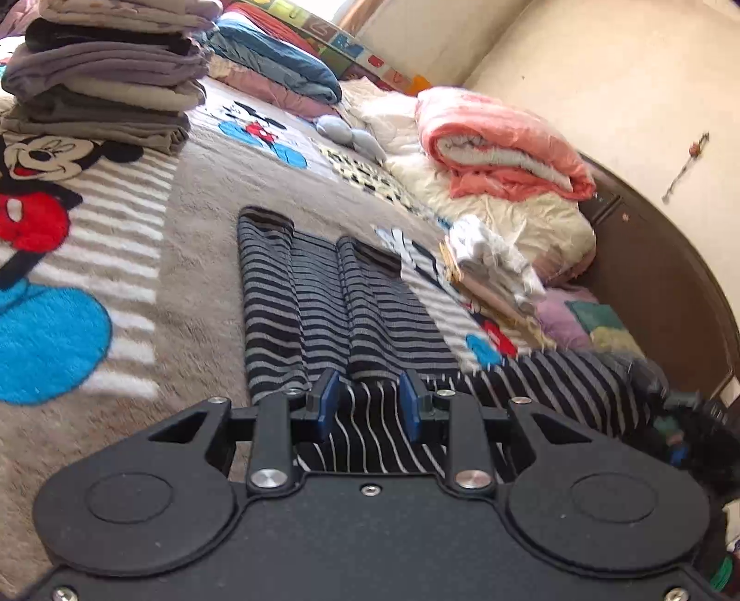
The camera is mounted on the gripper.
Between the point at (602, 78) and the point at (529, 134), the object deeper in the scene is the point at (602, 78).
From the camera's viewpoint, the closer of the point at (662, 294) and the point at (392, 130) is the point at (662, 294).
Of the point at (306, 111) and the point at (333, 536), the one sitting further away is the point at (306, 111).
The point at (621, 146) is at a depth of 1051 mm.
